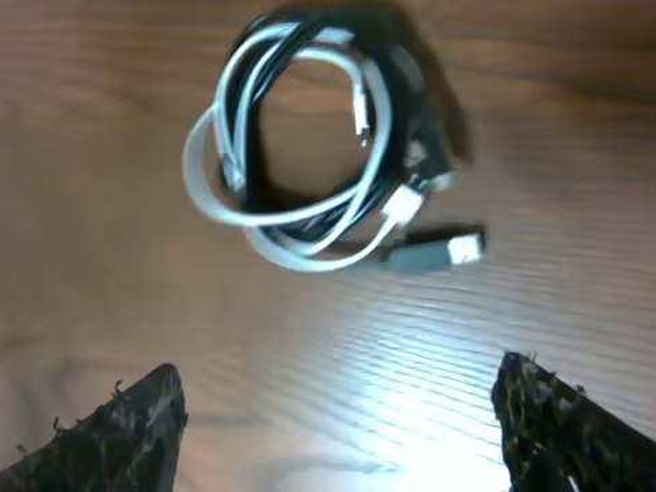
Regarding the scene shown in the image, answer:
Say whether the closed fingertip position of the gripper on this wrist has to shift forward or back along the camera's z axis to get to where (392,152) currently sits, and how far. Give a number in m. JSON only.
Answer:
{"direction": "forward", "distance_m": 0.101}

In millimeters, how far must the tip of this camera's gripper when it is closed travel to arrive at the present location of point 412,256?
127

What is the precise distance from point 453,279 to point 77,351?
296 mm

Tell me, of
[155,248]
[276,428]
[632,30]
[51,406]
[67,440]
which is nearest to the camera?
[67,440]

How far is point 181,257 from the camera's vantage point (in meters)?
0.287

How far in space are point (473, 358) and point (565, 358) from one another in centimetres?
3.8

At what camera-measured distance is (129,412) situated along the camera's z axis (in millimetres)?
73

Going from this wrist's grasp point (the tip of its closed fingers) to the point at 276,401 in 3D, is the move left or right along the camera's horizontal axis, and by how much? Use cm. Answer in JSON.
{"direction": "left", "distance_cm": 3.0}

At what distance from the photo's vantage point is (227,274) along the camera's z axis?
270 millimetres

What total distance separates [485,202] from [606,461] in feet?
0.484

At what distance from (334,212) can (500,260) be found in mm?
78

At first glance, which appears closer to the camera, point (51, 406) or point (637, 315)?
point (637, 315)

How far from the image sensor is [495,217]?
19.8 centimetres

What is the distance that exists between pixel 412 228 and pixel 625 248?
8.8cm

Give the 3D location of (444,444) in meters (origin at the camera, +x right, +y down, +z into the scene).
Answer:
(0.057, 0.096, 0.214)

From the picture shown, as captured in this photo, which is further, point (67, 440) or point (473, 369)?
point (473, 369)

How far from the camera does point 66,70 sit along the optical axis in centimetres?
33.0

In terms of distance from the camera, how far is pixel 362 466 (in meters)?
0.235

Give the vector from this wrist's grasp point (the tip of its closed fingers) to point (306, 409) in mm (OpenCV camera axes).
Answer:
(-12, 57, 155)

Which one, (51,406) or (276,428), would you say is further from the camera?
(51,406)

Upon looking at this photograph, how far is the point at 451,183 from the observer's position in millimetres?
205

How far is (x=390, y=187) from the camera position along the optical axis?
0.674 ft

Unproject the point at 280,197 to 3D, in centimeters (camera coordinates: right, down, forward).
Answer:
(-2.6, -2.7, 24.9)

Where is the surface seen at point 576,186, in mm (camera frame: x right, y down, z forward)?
(103, -25, 182)

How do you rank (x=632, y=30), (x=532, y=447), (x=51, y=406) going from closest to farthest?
1. (x=532, y=447)
2. (x=632, y=30)
3. (x=51, y=406)

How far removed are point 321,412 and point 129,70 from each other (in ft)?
0.834

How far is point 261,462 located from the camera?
0.873 feet
